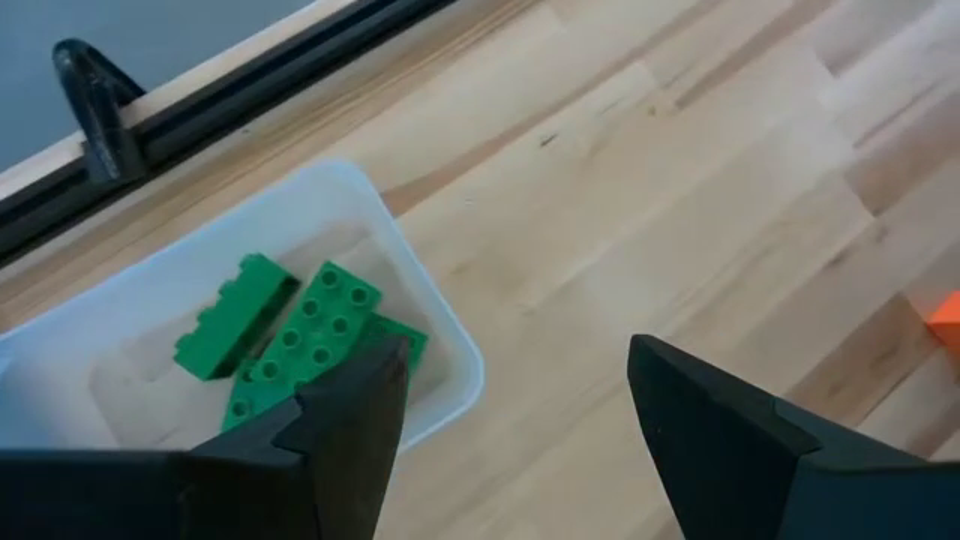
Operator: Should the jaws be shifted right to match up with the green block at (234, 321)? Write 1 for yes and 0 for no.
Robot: 0
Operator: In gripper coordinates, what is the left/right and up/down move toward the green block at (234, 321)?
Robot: left 13.1 centimetres and down 4.6 centimetres
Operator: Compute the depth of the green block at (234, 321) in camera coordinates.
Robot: roughly 23.4 centimetres
